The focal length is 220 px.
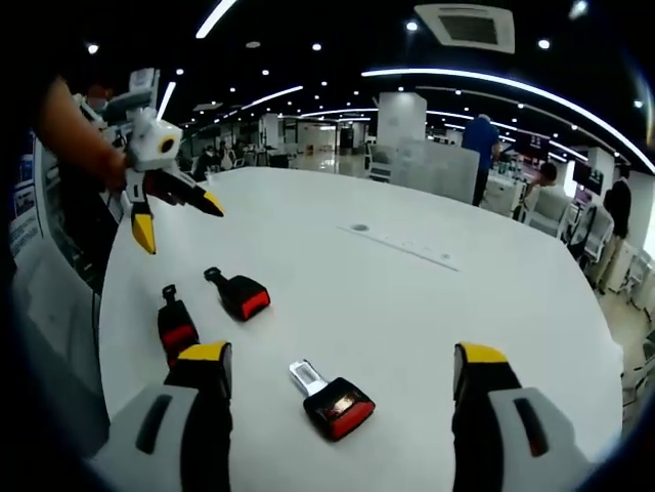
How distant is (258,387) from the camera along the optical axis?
0.178m

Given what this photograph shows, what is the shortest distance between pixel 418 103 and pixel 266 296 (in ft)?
18.151

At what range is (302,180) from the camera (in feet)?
3.453

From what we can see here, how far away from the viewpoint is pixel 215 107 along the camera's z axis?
14.587ft

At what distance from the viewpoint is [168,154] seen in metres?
0.212

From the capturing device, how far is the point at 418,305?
0.957 ft

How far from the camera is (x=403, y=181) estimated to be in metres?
1.061

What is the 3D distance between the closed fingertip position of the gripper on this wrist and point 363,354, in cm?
11.5

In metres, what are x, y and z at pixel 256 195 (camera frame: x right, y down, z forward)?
(-0.314, -0.226, 0.805)

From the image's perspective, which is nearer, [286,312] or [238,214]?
[286,312]

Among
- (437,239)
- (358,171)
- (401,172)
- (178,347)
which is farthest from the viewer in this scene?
(358,171)

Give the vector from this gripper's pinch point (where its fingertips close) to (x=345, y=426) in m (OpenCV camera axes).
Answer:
(0.004, 0.077, 0.005)

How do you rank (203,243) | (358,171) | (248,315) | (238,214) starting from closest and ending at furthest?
(248,315), (203,243), (238,214), (358,171)

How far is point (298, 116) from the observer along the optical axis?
220.75 inches

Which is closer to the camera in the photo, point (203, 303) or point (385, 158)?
point (203, 303)

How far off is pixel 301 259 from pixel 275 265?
4.9 centimetres

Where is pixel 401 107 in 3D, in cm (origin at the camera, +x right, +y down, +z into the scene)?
(155.4, -336.9, 405.2)

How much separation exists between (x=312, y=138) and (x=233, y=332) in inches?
262.75

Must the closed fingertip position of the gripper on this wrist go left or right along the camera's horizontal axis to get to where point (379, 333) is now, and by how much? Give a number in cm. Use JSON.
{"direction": "right", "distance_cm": 5.0}

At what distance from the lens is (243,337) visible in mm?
233

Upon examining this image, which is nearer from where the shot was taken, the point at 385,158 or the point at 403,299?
the point at 403,299

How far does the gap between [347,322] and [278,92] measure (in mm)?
6274

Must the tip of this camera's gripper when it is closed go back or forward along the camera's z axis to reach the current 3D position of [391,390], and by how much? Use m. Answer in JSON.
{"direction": "forward", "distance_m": 0.056}

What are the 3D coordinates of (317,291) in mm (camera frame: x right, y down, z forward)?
(-26, 59, 319)

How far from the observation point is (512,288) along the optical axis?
1.041 ft

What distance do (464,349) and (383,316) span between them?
19.2 cm

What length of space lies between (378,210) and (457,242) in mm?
268
